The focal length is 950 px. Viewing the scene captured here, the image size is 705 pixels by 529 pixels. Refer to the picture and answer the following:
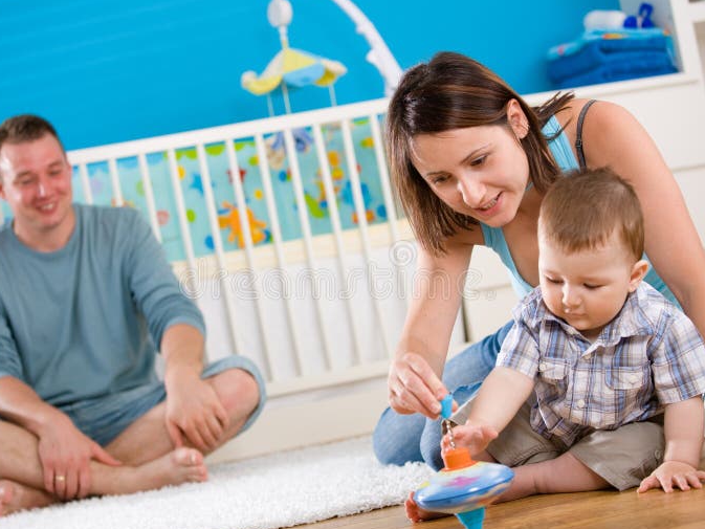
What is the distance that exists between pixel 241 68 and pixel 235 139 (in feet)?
1.66

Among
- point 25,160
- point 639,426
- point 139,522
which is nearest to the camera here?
point 639,426

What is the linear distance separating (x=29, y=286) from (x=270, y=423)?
0.62m

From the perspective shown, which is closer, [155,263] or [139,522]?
[139,522]

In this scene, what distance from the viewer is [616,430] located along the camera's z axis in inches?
44.0

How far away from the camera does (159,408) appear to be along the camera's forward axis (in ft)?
6.27

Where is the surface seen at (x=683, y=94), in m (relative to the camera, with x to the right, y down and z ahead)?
(0.82, -0.42, 2.37)

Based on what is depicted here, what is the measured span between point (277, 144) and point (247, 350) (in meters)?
0.51

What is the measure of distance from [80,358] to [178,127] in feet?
3.01

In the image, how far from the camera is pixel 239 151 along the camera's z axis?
7.43 feet

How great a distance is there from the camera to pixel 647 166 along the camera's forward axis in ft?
3.82

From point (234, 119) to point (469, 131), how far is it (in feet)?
5.71

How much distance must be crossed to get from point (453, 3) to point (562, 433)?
194cm

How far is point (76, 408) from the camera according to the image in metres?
2.00

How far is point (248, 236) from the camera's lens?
219cm

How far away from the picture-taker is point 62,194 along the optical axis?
2015mm

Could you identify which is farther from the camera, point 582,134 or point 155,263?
point 155,263

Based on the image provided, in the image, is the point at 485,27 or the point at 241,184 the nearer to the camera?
the point at 241,184

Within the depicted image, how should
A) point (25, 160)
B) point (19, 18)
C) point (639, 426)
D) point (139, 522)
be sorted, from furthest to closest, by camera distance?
point (19, 18) → point (25, 160) → point (139, 522) → point (639, 426)

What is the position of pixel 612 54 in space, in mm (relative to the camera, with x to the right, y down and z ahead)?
(661, -533, 2433)

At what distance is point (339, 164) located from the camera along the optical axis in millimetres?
2319

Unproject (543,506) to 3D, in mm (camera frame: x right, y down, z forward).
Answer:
(213, 270, 1065)

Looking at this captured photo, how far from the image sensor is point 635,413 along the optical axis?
113cm
